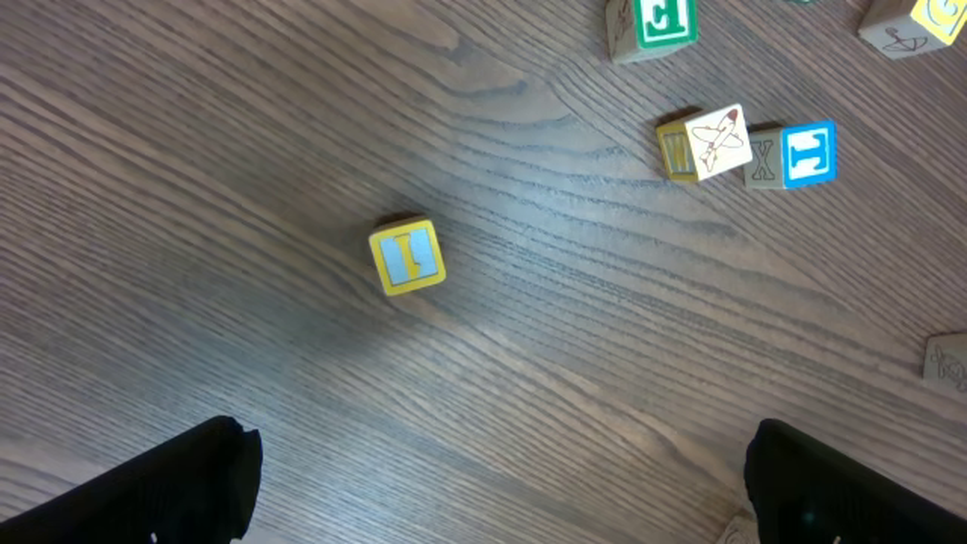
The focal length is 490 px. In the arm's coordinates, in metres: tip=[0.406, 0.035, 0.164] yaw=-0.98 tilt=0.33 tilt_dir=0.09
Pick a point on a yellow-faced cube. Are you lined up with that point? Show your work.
Yellow-faced cube: pixel (404, 247)
Where the gripper would land: (432, 284)
Gap right in the picture: about -0.013 m
Gap up in the picture: about 0.023 m
Picture right, in the arm's axes = (cos(yaw), sin(yaw)) = (cos(-0.98), sin(-0.98)) = (0.557, -0.830)
Picture up, in the arm's axes = (-sin(yaw), cos(yaw)) = (0.830, 0.557)
Move = gap right * picture right + gap up * picture up = -0.013 * (0.557, -0.830) + 0.023 * (0.830, 0.557) = (0.012, 0.024) m
New position = tip + move = (0.406, 0.035) + (0.012, 0.024) = (0.418, 0.059) m
Length of the move = sqrt(0.012^2 + 0.024^2) = 0.027 m
Lined up (within 0.02 m)? 0.027 >= 0.02, so no
